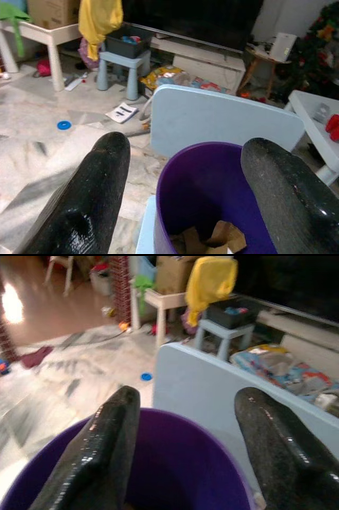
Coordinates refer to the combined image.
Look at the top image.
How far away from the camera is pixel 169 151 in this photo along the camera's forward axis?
1.883ft

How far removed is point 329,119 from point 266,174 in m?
0.957

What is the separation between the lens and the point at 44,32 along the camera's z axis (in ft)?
4.174

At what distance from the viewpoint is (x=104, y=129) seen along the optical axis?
1.292 meters

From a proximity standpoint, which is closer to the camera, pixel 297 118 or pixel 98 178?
pixel 98 178

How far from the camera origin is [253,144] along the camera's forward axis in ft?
0.320

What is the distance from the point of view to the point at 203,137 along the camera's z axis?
0.549m

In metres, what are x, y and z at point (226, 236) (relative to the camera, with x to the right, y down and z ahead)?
(0.136, 0.269, 0.524)

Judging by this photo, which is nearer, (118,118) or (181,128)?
(181,128)

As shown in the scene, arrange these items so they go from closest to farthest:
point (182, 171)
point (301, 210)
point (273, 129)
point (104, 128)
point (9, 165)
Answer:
point (301, 210) → point (182, 171) → point (273, 129) → point (9, 165) → point (104, 128)

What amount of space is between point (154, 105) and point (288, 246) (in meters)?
0.463

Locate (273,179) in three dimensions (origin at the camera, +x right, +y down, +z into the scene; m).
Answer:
(0.035, 0.018, 0.074)

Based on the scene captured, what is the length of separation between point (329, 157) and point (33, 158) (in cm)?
125.6

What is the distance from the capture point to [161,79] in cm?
119.1

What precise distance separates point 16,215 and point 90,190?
1023 millimetres

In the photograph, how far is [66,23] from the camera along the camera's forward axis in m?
1.356

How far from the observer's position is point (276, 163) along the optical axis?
7.5 centimetres
